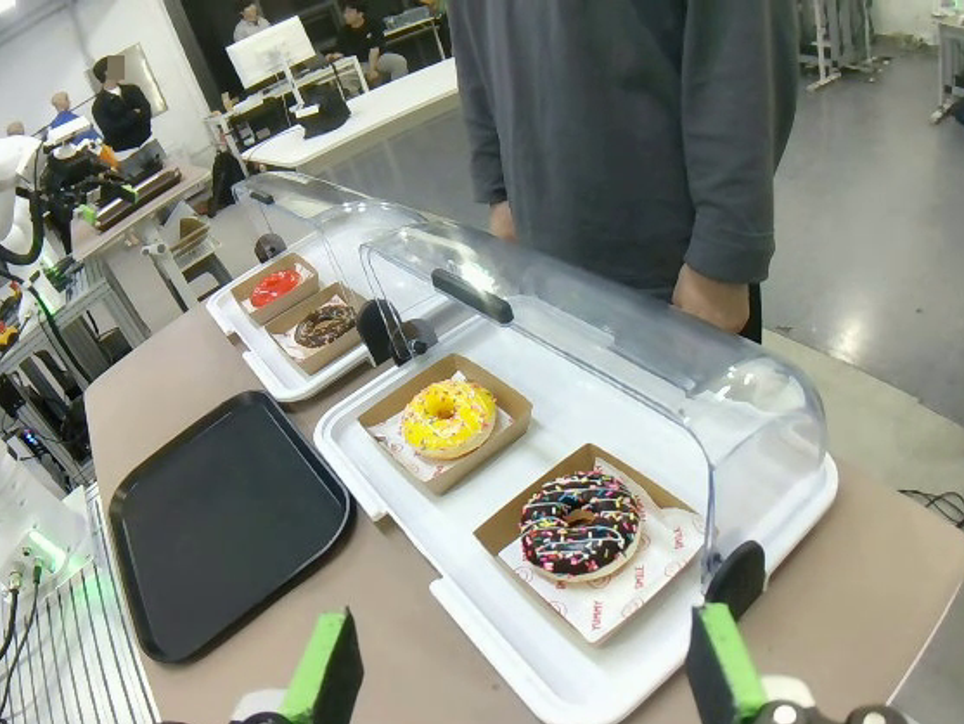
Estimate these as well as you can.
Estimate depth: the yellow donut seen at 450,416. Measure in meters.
It's 0.604 metres away.

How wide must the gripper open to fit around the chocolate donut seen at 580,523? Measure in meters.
Around 0.088 metres across.

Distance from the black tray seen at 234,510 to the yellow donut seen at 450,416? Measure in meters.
I get 0.263 metres.

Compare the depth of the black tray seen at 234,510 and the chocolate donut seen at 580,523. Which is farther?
The black tray, I'd say.

